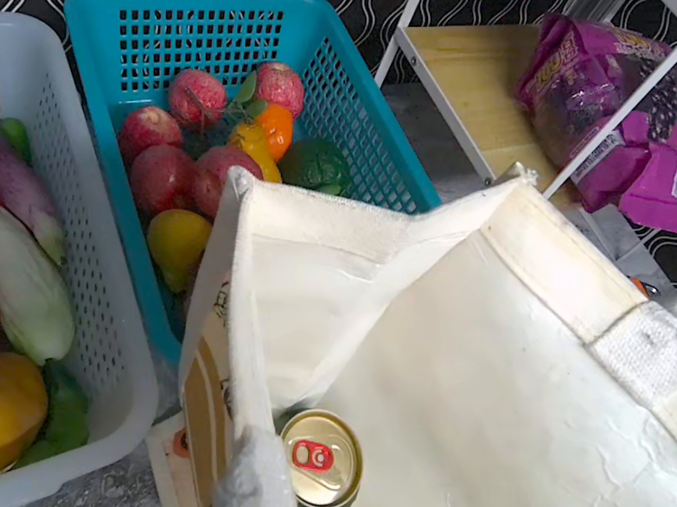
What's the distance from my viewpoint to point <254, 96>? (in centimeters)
~58.7 centimeters.
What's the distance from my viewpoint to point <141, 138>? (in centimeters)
~50.1 centimeters.
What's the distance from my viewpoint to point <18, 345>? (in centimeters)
~38.6 centimeters.
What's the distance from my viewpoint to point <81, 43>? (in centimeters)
~45.7 centimeters.
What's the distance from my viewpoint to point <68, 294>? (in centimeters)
~42.2 centimeters.
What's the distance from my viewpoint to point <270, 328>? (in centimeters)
~27.8 centimeters.
